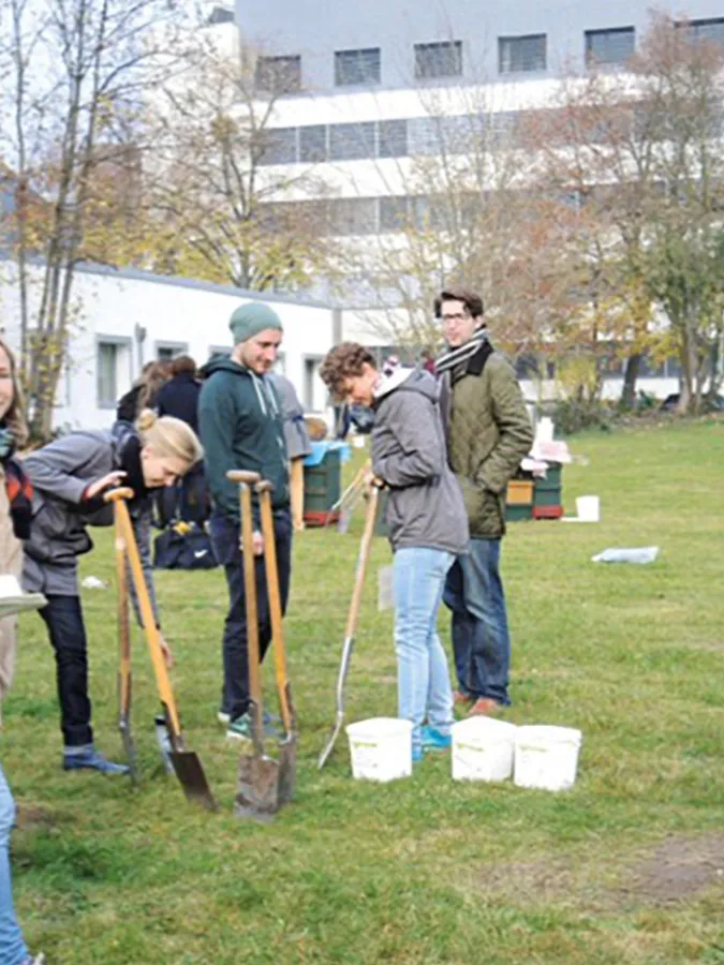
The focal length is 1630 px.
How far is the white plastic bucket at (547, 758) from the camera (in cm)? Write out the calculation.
Endpoints: (512, 758), (579, 757)
Actual size ~ 26.6 cm
Size in pixels = sqrt((579 - 512)**2 + (758 - 757)**2) = 67 px
Distance from the camera = focal length * actual size / size in pixels = 1630 * 26.6 / 67 = 647.1 cm
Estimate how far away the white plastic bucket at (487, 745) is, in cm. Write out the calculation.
Endpoints: (483, 716), (483, 782)
Actual size ~ 26.7 cm
Size in pixels = 782 - 716 = 66 px
Distance from the camera = focal length * actual size / size in pixels = 1630 * 26.7 / 66 = 659.4 cm
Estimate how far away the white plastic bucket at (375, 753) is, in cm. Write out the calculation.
Endpoints: (349, 749), (413, 749)
Actual size ~ 26.3 cm
Size in pixels = 413 - 349 = 64 px
Distance from the camera = focal length * actual size / size in pixels = 1630 * 26.3 / 64 = 669.8 cm
